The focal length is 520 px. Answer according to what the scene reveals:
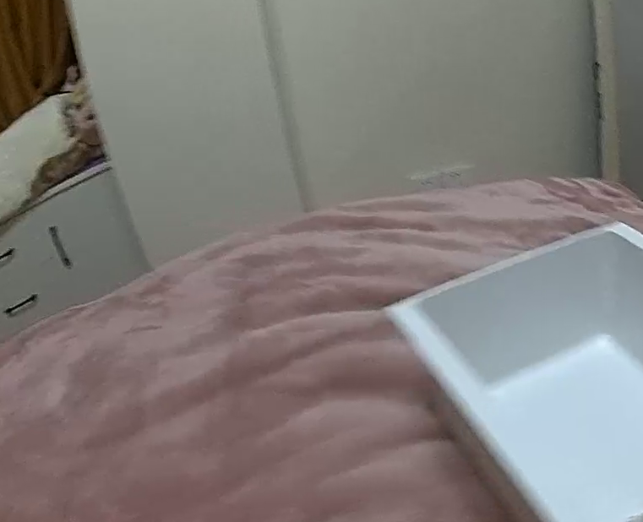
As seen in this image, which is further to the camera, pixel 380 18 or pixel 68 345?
pixel 380 18

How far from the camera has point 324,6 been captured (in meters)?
1.099

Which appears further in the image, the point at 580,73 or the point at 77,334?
the point at 580,73

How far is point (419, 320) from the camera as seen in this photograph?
0.955 feet

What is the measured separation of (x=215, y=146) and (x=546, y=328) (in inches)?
35.76

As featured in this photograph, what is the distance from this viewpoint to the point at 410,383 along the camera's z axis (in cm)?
37.3

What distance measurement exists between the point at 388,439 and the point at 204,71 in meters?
0.923

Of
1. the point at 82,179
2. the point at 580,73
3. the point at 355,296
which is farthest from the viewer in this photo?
the point at 82,179

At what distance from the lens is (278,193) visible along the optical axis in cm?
117.8

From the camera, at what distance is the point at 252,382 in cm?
41.9

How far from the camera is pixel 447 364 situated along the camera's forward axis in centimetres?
25.3

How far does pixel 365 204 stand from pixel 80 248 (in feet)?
3.616

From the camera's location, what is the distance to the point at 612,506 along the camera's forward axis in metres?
0.242

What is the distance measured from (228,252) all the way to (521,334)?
0.394m

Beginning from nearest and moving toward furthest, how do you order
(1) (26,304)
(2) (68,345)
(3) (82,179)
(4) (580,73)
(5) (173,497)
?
(5) (173,497) → (2) (68,345) → (4) (580,73) → (3) (82,179) → (1) (26,304)

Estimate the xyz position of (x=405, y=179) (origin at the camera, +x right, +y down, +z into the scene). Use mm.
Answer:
(209, -215, 1334)

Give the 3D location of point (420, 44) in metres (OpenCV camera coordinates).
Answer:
(0.202, -0.537, 1.178)

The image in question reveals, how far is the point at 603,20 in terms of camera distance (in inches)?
44.36

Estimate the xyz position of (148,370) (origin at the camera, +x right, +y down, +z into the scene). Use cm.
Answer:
(-17.1, 9.5, 47.9)

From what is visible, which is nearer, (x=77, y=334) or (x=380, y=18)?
(x=77, y=334)

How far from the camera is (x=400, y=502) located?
291mm

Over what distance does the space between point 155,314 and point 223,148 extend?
2.040 ft

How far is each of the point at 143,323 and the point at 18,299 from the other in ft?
3.876
